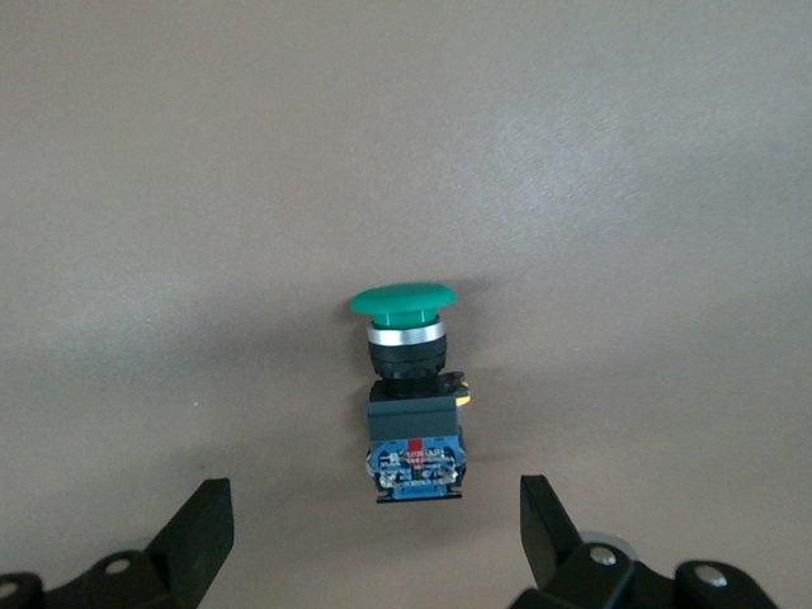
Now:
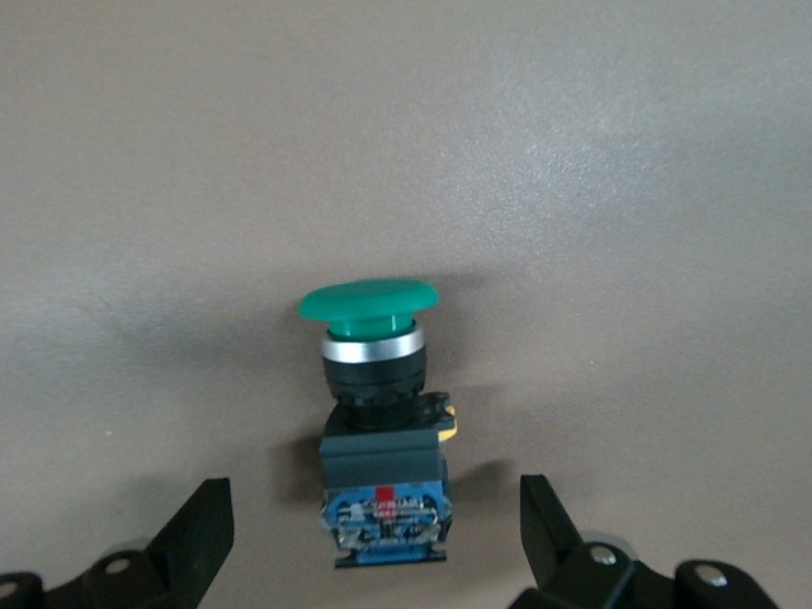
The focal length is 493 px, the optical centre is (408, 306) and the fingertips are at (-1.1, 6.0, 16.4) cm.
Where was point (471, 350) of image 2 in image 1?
[480, 339]
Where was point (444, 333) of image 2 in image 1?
[460, 325]
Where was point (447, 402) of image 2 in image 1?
[462, 378]
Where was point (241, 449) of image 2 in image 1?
[302, 414]
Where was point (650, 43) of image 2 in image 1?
[620, 100]
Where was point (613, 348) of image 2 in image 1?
[594, 338]
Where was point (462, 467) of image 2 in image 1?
[473, 431]
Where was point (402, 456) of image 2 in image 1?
[428, 416]
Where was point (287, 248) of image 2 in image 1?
[337, 259]
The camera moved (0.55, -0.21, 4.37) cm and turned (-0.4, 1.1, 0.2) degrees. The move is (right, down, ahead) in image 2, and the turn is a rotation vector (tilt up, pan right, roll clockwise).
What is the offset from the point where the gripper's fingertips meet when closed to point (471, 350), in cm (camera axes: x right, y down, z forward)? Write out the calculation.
Match in image 1: (480, 339)
Lens distortion: small
Without the rotation = (480, 339) rotated by (0.4, -1.1, -0.2) degrees = (470, 335)
Shift in y = 335 - 350 = -15 px
Pixels from centre = 335 - 306 = 29 px
Depth = (focal length * move down - pixels from centre * move ahead) / shift = (493 * (-0.21) - 29 * 4.37) / (-15) = (-103.53 - 126.73) / (-15) = -230.26 / (-15) = 15.4 cm
Right of the camera = (x - centre x) * depth / focal length = (471 - 408) * 15.4 / 493 = 2.0 cm
Down from the camera = (y - centre y) * depth / focal length = (350 - 306) * 15.4 / 493 = 1.4 cm
Offset = (right, down, depth) - fingertips = (2.0, 1.4, 15.4) - (-1.1, 6.0, 16.4) = (3.1, -4.6, -1.0) cm
Between the fingers? no
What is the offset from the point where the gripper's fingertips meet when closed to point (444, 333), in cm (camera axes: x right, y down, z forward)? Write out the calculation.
Match in image 1: (460, 325)
Lens distortion: small, but the shift is too small to rely on once the turn is undone
Estimated depth: about 15.8 cm
Right of the camera = (x - centre x) * depth / focal length = (444 - 408) * 15.8 / 493 = 1.2 cm
Down from the camera = (y - centre y) * depth / focal length = (333 - 306) * 15.8 / 493 = 0.9 cm
Offset = (right, down, depth) - fingertips = (1.2, 0.9, 15.8) - (-1.1, 6.0, 16.4) = (2.3, -5.1, -0.6) cm
Between the fingers? no
